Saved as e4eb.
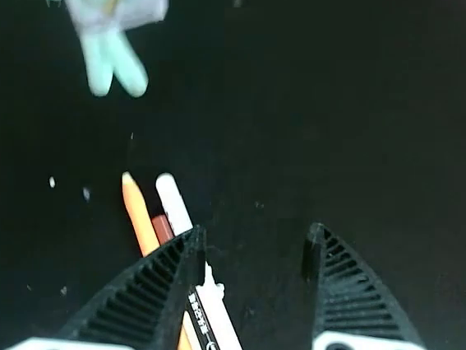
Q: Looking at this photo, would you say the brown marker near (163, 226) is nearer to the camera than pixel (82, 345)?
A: No
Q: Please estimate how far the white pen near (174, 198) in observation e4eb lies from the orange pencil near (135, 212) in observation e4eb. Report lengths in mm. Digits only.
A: 27
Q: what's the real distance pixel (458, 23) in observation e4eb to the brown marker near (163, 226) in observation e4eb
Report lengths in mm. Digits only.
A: 309
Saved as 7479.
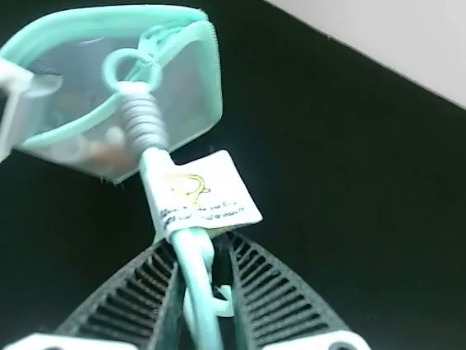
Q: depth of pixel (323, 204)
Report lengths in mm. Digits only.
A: 388
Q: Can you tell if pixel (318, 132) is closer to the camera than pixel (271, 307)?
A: No
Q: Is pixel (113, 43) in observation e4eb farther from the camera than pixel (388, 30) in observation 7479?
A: No
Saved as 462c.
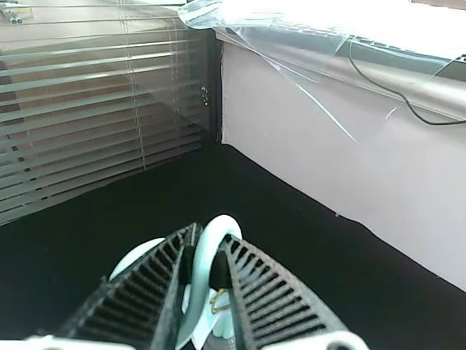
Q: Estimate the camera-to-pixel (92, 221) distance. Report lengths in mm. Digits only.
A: 654
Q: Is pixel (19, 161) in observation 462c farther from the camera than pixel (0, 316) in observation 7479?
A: Yes
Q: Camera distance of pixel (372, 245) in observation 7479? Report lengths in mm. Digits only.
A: 373
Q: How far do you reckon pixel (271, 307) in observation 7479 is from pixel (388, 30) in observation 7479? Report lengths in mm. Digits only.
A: 393
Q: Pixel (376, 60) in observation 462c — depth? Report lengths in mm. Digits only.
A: 497
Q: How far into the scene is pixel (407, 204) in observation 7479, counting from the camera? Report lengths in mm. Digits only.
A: 391
